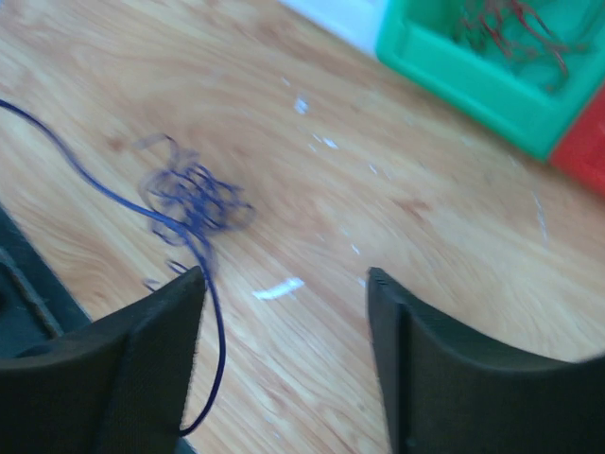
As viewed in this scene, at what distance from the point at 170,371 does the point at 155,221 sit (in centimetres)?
22.8

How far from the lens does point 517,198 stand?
232 mm

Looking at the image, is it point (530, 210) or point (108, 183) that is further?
point (108, 183)

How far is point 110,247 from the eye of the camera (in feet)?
1.071

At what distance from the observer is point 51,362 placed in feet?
0.208

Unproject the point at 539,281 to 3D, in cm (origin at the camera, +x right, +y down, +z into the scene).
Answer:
(12.7, 2.9, 21.6)

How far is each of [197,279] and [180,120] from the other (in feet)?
0.795

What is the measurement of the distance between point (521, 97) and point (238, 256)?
0.195 metres

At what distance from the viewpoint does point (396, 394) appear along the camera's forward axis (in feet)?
0.342

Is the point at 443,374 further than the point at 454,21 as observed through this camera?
No

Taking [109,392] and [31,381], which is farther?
[109,392]

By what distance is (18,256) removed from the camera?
0.371 m

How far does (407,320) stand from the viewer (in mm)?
95

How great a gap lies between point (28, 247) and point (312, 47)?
12.08 inches

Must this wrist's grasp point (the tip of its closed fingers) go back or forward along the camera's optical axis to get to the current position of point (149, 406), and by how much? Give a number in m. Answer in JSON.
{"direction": "back", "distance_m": 0.055}

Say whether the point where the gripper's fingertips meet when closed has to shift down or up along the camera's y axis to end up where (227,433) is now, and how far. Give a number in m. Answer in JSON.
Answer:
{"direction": "down", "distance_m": 0.108}

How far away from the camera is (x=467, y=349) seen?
7.5 cm

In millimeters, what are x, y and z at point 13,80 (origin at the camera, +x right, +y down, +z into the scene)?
(-321, -163, 448)

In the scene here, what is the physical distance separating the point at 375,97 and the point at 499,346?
0.235 metres

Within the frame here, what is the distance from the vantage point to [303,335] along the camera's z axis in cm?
25.1

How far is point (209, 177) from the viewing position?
0.312 metres

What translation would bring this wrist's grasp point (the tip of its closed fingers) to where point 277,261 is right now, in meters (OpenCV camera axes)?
(-0.011, 0.004, 0.122)

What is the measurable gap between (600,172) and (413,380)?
165 mm

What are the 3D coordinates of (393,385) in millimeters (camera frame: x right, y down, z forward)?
(24, 42, 107)

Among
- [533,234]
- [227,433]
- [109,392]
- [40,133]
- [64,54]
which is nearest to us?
[109,392]

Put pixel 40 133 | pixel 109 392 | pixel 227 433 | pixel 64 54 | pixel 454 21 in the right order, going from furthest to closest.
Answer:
pixel 64 54 > pixel 40 133 > pixel 454 21 > pixel 227 433 > pixel 109 392

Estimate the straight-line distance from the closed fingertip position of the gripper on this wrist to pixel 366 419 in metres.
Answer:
0.123
